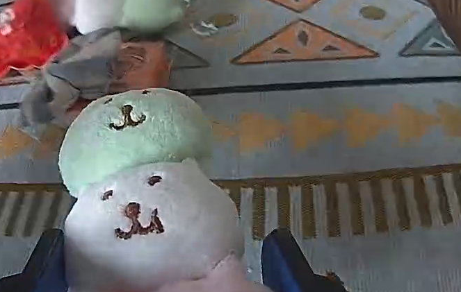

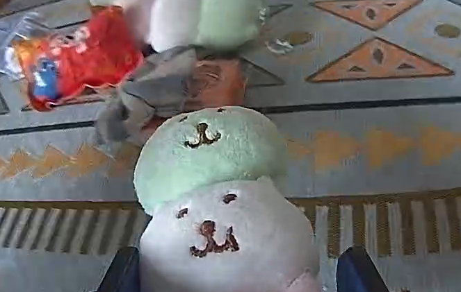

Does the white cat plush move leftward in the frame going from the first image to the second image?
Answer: no
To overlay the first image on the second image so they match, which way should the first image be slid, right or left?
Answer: right
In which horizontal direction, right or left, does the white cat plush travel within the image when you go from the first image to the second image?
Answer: right
